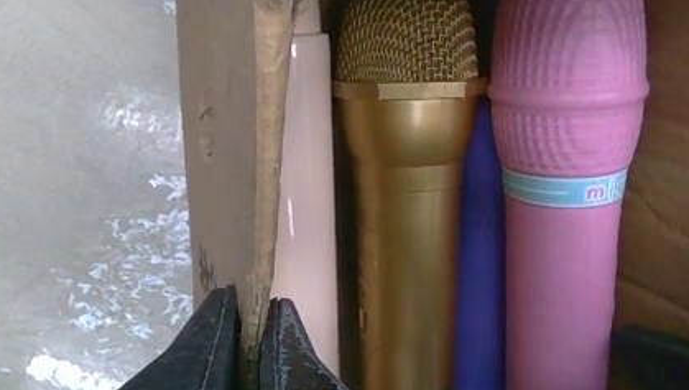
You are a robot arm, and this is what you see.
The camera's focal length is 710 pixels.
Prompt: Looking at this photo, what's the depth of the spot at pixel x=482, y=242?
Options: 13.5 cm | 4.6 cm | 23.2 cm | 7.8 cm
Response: 23.2 cm

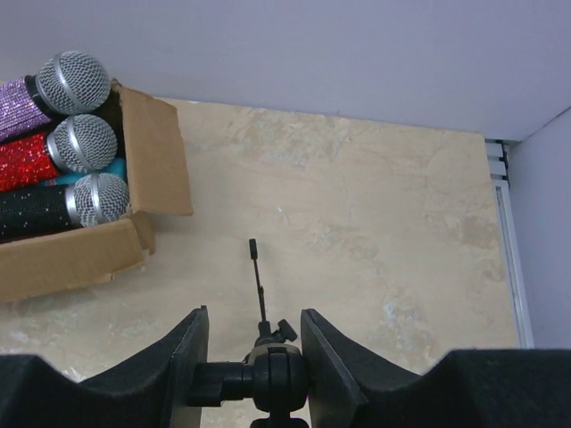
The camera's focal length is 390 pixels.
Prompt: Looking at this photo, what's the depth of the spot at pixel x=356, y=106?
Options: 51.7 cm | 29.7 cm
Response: 51.7 cm

